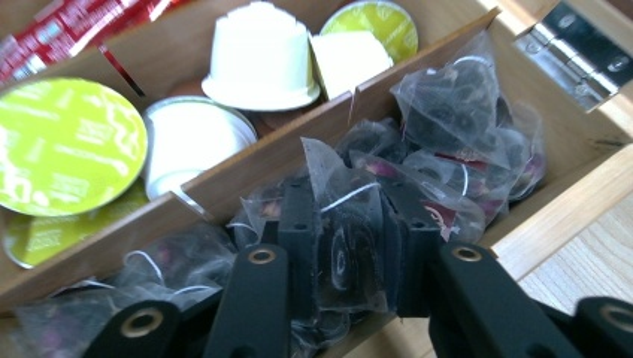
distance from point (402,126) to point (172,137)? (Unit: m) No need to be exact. 0.09m.
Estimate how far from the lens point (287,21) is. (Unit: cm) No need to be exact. 13cm.
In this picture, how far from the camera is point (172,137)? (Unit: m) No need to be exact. 0.13m.
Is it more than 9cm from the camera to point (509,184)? Yes.
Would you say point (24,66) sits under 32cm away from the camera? Yes.
